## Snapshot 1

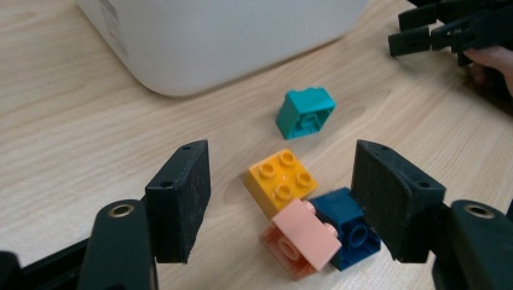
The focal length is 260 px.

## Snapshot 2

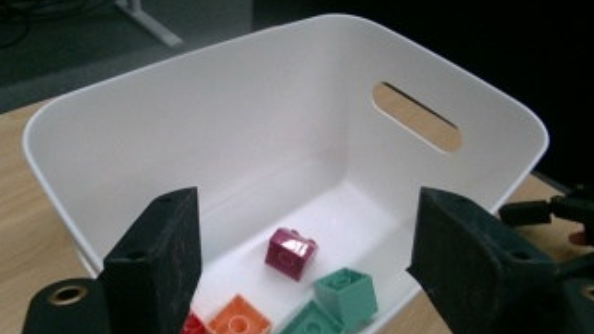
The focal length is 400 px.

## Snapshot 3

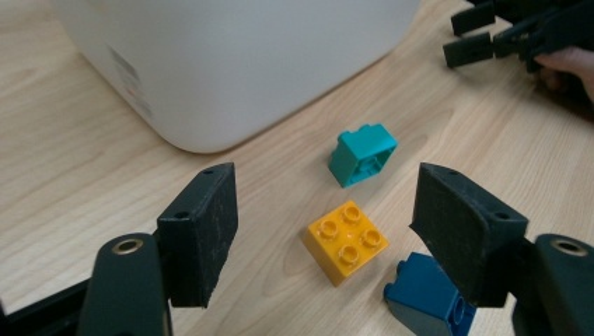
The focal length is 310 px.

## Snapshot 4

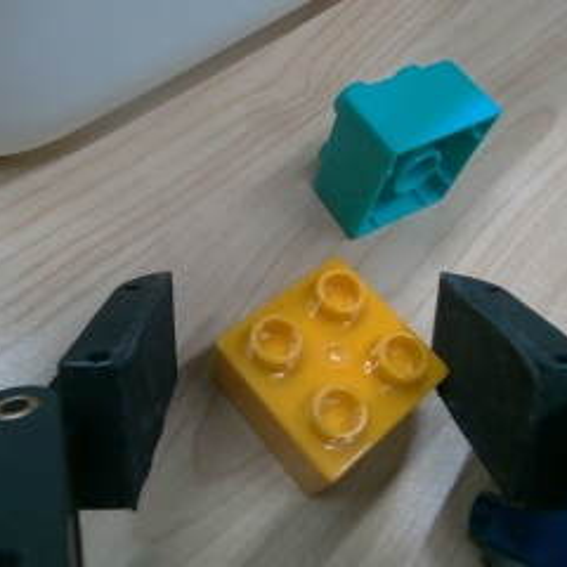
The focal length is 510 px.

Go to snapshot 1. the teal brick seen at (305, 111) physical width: 1.7 inches.
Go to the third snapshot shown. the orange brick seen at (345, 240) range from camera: 6.1 inches.
